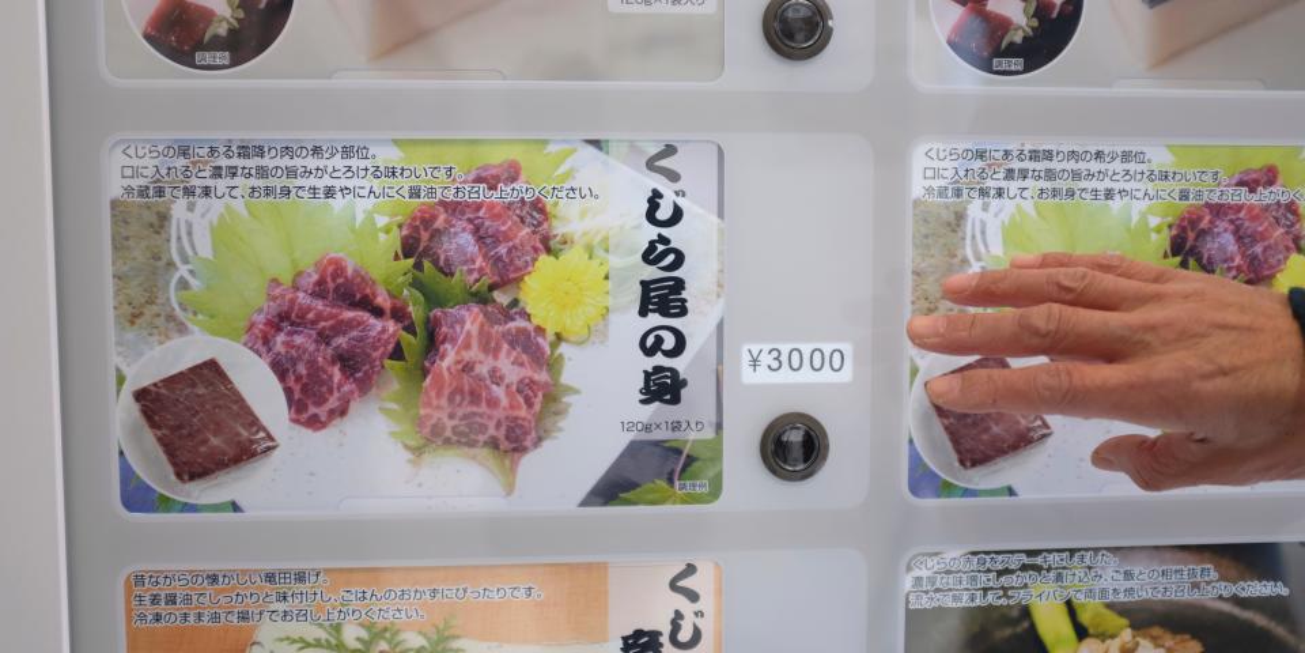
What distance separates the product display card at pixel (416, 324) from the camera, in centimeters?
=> About 45.7 cm.
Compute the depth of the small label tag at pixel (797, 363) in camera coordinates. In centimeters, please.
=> 46.5 cm.
